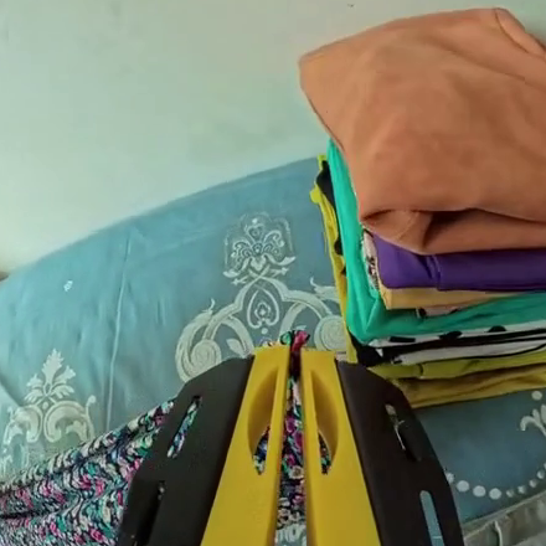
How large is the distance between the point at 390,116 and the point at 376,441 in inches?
6.98

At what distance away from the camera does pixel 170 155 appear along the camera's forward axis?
58.2 cm

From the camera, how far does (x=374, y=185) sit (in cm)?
17.0

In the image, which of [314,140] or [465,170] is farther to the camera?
[314,140]

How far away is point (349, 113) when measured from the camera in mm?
233

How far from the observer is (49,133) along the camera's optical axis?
1.717 feet

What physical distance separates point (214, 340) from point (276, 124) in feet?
1.17

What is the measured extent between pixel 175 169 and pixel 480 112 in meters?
0.52

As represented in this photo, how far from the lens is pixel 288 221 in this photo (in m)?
0.49

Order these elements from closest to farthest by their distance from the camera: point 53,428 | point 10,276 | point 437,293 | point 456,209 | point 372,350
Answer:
point 456,209 → point 437,293 → point 372,350 → point 53,428 → point 10,276

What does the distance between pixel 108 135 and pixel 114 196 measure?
0.407 ft

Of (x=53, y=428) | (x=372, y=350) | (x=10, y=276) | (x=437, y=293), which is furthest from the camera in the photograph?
(x=10, y=276)

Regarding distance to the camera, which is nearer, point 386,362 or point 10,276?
point 386,362

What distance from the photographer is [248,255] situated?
47.5 cm

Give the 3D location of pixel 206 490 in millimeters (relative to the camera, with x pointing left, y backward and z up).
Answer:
(15, -63, -45)

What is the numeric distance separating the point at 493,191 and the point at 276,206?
0.38 meters

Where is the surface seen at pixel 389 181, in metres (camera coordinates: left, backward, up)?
(-0.056, -0.166, 0.046)

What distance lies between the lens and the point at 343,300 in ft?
1.22

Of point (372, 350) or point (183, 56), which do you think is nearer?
point (372, 350)

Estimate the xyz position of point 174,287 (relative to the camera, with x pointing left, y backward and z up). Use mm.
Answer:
(138, -484, -16)

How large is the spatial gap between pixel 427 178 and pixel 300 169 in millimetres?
425

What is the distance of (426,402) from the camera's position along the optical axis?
274mm

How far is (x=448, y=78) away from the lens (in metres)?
0.19
